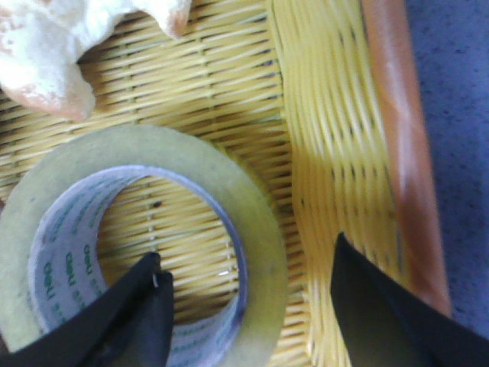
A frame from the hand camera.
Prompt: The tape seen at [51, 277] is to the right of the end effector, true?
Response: nope

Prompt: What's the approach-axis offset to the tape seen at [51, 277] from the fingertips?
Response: approx. 28 millimetres

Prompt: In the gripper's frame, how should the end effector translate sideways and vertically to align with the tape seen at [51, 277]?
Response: left 79 millimetres / down 20 millimetres

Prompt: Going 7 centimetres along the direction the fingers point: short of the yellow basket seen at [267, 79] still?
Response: yep

